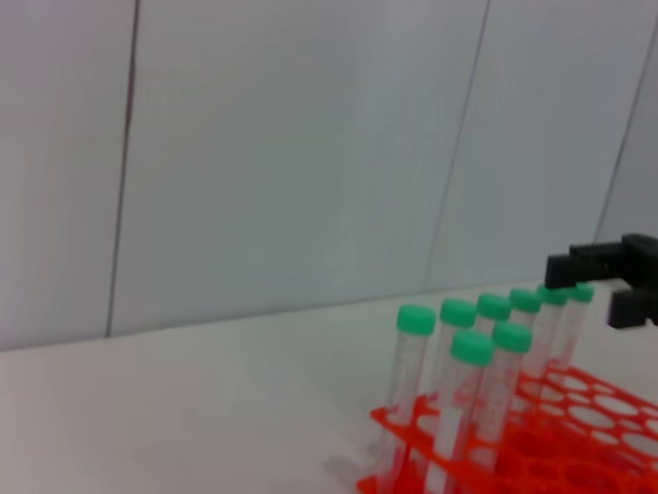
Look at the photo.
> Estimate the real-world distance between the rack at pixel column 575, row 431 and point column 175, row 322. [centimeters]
34.2 cm
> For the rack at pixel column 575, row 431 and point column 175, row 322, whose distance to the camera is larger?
point column 175, row 322
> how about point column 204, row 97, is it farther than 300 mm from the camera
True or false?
true
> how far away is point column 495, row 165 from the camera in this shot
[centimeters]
77.0 cm
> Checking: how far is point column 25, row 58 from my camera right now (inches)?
16.6 in
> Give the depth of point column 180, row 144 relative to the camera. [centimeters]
51.0 cm
